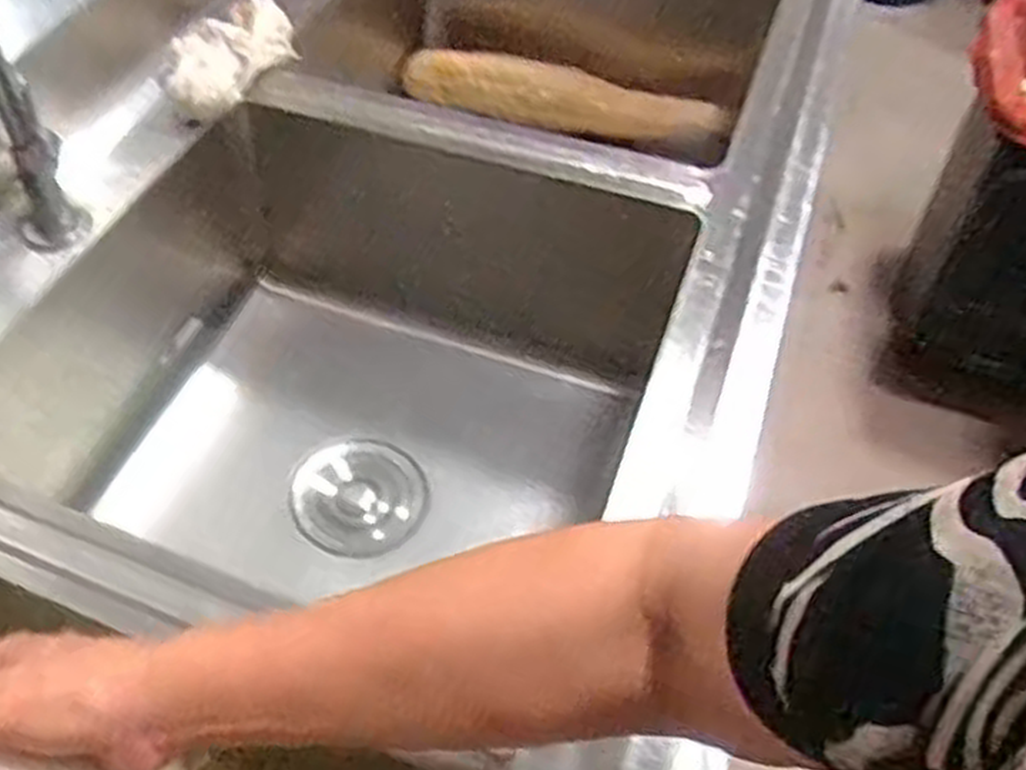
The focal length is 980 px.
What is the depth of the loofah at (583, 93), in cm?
119.1
